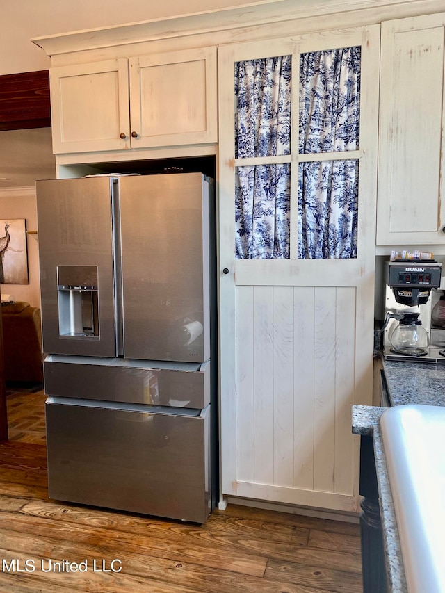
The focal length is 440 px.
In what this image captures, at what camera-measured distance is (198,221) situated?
2.02m

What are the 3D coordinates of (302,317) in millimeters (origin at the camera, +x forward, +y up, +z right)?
(2062, -97, 373)

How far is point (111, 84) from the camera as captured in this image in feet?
7.18

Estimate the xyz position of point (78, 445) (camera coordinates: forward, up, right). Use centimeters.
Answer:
(227, -76, -73)

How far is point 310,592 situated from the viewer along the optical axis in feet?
5.65

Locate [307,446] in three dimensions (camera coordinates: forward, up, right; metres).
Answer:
(2.10, -0.71, 0.40)

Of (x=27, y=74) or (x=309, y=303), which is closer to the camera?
(x=309, y=303)

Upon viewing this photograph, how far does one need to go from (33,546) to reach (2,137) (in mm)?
3203

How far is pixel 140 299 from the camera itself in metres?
2.12

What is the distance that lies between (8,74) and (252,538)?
2979 mm

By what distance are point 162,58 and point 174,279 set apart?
3.45 feet

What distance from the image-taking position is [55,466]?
7.61ft

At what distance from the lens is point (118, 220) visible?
83.4 inches

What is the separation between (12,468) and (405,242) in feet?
8.56

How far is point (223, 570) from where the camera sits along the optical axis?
6.07 ft

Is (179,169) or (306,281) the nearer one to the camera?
(306,281)

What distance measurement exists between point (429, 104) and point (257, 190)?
2.59 ft

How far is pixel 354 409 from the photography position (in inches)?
47.4

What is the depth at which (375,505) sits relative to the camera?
1072mm

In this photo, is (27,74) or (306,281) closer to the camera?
(306,281)

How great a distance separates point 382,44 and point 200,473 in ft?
6.70
